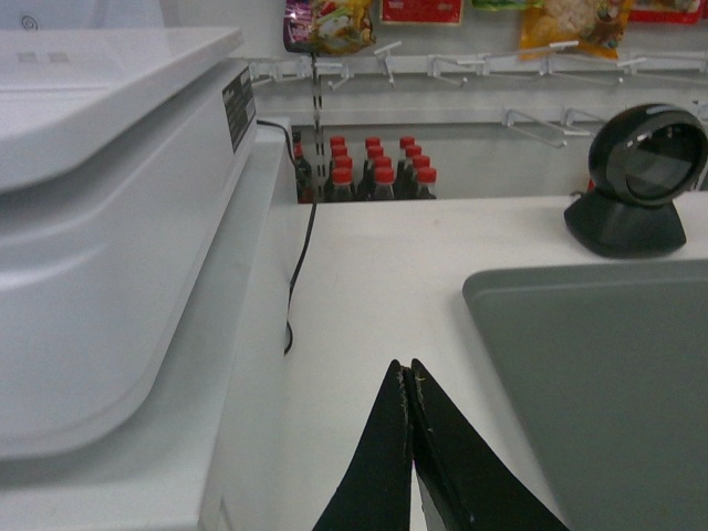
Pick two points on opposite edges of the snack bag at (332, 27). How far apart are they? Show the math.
Actual size ≈ 17.3 cm
Edge pixels: (283, 27), (372, 27)
Size in pixels = 372 - 283 = 89 px
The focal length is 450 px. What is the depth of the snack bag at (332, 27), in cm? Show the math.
Distance from the camera = focal length × actual size / size in pixels = 450 × 17.3 / 89 = 87.5 cm
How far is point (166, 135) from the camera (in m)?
0.143
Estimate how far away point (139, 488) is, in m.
0.105
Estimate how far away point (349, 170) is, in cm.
73.0
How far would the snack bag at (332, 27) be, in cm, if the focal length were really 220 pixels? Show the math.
Distance from the camera = focal length × actual size / size in pixels = 220 × 17.3 / 89 = 42.8 cm
